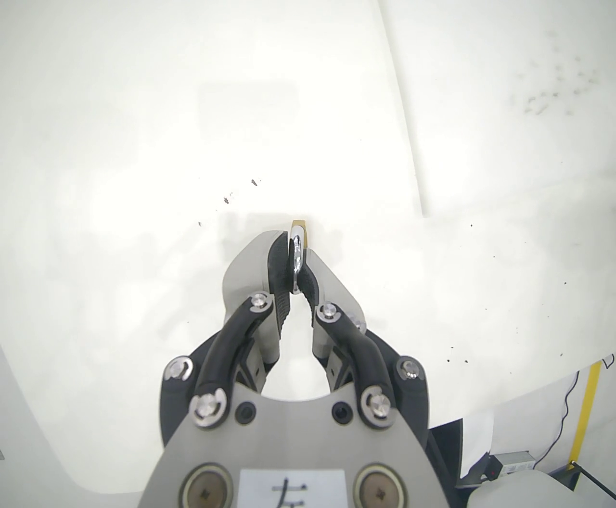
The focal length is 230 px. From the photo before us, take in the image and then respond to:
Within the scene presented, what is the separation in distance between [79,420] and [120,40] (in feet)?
1.013

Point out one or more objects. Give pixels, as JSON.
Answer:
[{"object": "lock", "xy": [299, 224]}]

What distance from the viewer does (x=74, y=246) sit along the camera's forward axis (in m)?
0.162

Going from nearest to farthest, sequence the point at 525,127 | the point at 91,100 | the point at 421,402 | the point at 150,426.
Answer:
1. the point at 421,402
2. the point at 91,100
3. the point at 525,127
4. the point at 150,426

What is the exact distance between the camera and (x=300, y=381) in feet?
0.660

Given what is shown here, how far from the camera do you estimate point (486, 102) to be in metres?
0.170

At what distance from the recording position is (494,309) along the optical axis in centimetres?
20.7

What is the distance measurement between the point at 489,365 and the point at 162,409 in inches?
11.25

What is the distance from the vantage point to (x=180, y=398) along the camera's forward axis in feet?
0.209

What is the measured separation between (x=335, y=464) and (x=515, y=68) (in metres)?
0.284

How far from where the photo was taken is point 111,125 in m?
0.150

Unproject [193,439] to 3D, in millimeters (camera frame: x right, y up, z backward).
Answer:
(-25, -45, -53)

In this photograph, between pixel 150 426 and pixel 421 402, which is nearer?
pixel 421 402

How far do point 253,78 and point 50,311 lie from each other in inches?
9.26

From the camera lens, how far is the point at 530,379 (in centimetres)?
23.0

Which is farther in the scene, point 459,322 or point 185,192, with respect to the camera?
point 459,322

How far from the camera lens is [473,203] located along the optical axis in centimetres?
18.5

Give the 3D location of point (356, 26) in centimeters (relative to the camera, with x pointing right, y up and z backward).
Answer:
(4.0, 16.0, -15.2)
